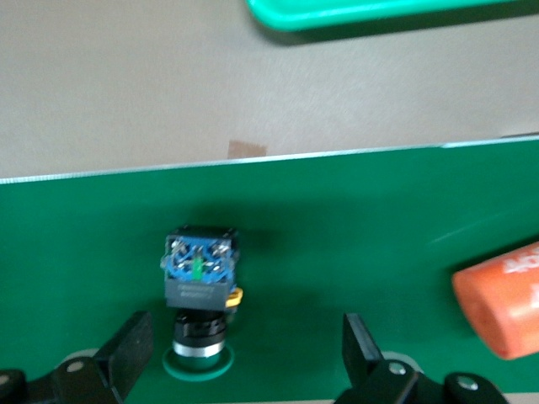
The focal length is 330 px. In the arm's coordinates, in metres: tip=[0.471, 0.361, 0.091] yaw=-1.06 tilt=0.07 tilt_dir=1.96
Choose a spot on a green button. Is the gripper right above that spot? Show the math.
Green button: pixel (200, 291)
Where the gripper would land: (256, 299)
Offset right in the image ≈ -0.028 m
Offset up in the image ≈ 0.012 m
Image right, in the arm's axes = (cos(yaw), sin(yaw)) = (cos(-1.06), sin(-1.06)) = (0.489, -0.872)
Image up, in the arm's axes = (-sin(yaw), cos(yaw)) = (0.872, 0.489)
Move = offset right × image right + offset up × image up = -0.028 × (0.489, -0.872) + 0.012 × (0.872, 0.489) = (-0.003, 0.030) m
Target = tip + move = (0.471, 0.361) + (-0.003, 0.030) = (0.468, 0.391) m
Distance to move = √((-0.003)² + 0.030²) = 0.030 m
Lined up (within 0.02 m)? 0.030 ≥ 0.02, so no
